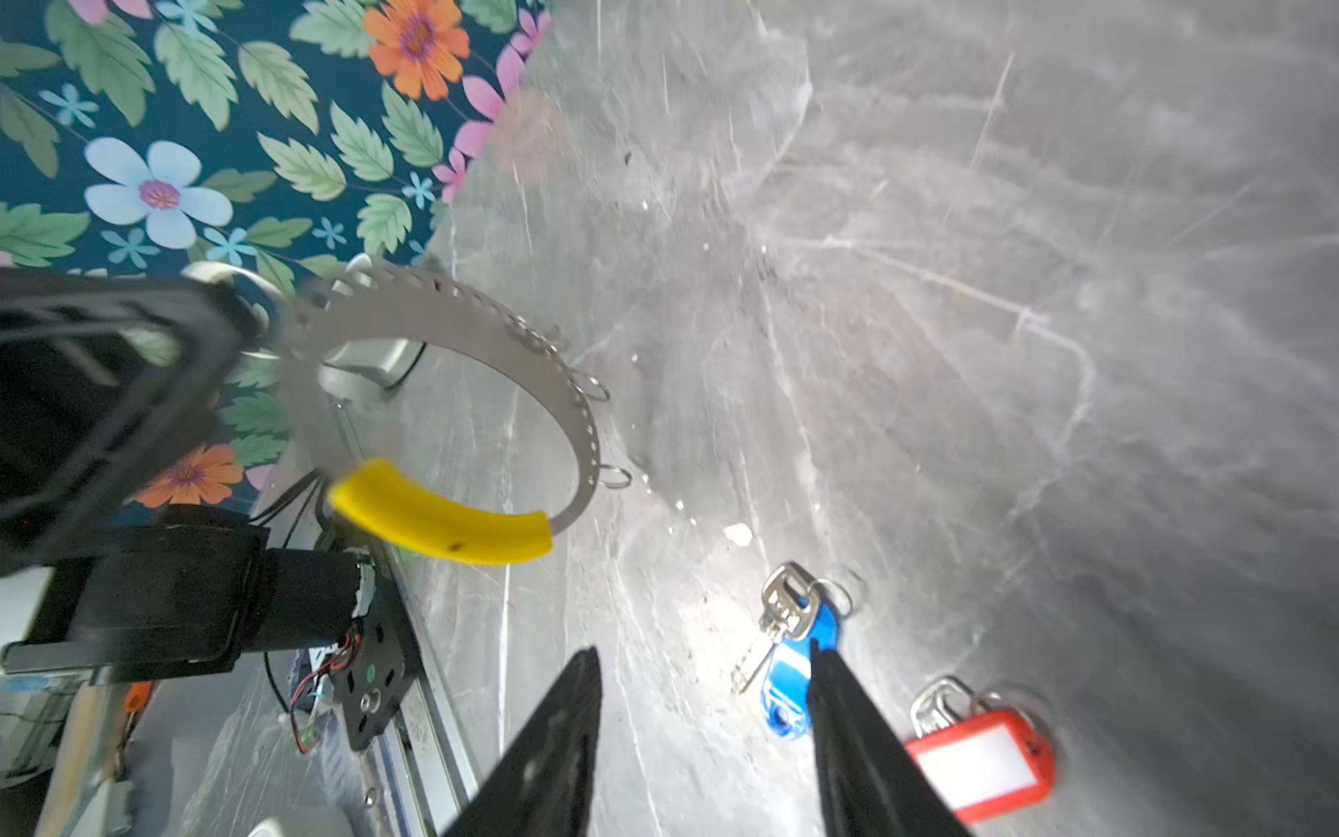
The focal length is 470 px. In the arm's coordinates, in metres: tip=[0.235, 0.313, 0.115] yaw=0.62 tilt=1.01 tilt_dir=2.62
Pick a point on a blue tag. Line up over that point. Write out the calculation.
Blue tag: at (792, 692)
Where the gripper would land: (852, 648)
Error right in the image ~ 0.023 m (measured in the arm's xy plane; from this camera angle, the point appears left of the landing spot)
Error up in the image ~ -0.002 m
Image right, in the arm's axes = (cos(yaw), sin(yaw)) = (cos(0.62), sin(0.62)) = (0.814, 0.581)
Image up, in the arm's axes = (-sin(yaw), cos(yaw)) = (-0.581, 0.814)
Move = error right * image right + error up * image up = 0.023 * (0.814, 0.581) + (-0.002) * (-0.581, 0.814) = (0.020, 0.012) m
New position = tip + move = (0.235, 0.313) + (0.020, 0.012) = (0.255, 0.325) m
Length of the move = sqrt(0.020**2 + 0.012**2) = 0.023 m
Lined up before the move (within 0.02 m)? 0.023 >= 0.02, so no
